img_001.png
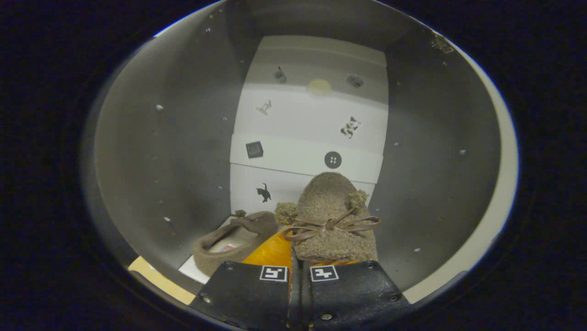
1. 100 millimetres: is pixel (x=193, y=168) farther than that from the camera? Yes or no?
Yes.
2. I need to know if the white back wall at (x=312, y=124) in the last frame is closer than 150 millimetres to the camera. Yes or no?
No.
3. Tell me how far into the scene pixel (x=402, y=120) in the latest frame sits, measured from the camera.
220 millimetres, roughly.
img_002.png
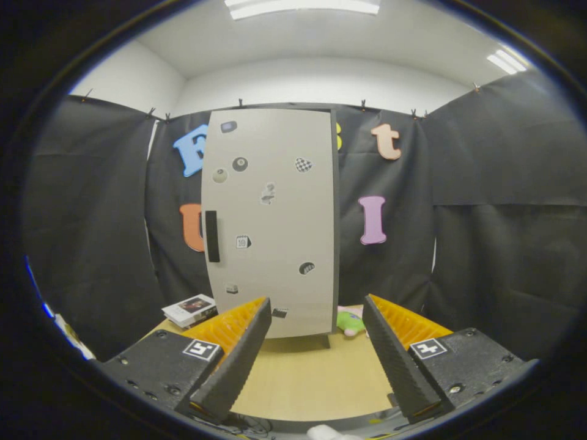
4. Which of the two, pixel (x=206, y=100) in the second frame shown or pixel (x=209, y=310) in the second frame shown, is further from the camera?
Probably pixel (x=206, y=100) in the second frame shown.
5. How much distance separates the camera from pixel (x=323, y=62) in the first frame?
262 millimetres from the camera.
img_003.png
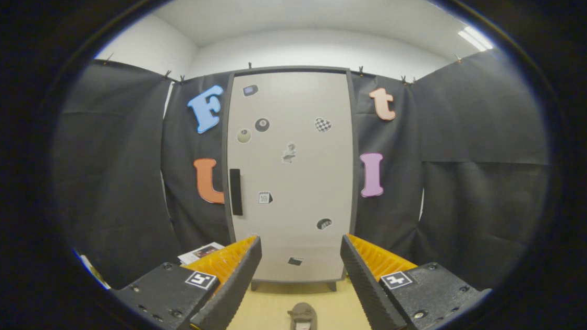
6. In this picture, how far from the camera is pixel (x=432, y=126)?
I'd estimate 843 millimetres.
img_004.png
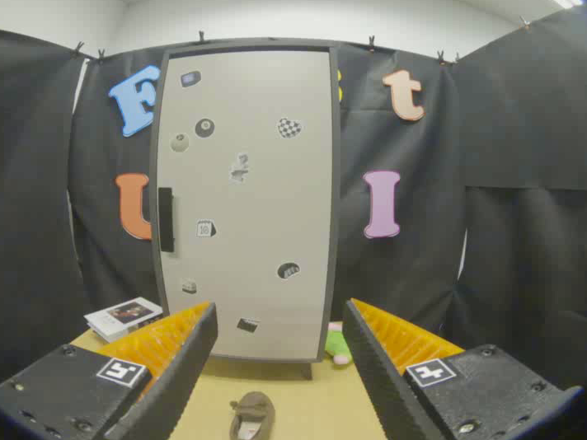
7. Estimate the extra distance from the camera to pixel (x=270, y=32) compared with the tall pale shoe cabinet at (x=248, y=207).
440 millimetres more distance.
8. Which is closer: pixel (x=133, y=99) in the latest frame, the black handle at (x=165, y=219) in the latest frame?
Looks like the black handle at (x=165, y=219) in the latest frame.
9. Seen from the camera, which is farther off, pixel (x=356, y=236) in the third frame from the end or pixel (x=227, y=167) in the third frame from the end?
That's pixel (x=356, y=236) in the third frame from the end.
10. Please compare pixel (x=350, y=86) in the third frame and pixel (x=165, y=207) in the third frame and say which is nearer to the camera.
Pretty sure it's pixel (x=350, y=86) in the third frame.
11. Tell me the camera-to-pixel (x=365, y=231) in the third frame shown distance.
About 985 millimetres from the camera.
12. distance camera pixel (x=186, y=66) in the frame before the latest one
Somewhere near 1069 millimetres.
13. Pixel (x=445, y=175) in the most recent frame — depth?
That's 1061 millimetres.
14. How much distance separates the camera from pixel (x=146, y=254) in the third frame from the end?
Around 954 millimetres.
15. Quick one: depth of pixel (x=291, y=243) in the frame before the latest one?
Looks like 475 millimetres.
